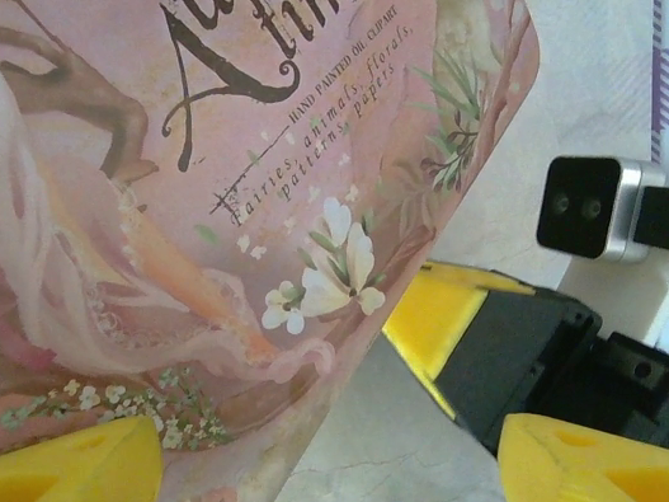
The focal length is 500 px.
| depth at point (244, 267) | 10.5 centimeters |
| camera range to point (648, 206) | 19.0 centimeters |
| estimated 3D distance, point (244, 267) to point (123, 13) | 5.2 centimeters |
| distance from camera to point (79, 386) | 8.3 centimeters |
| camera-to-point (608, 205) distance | 19.6 centimeters |
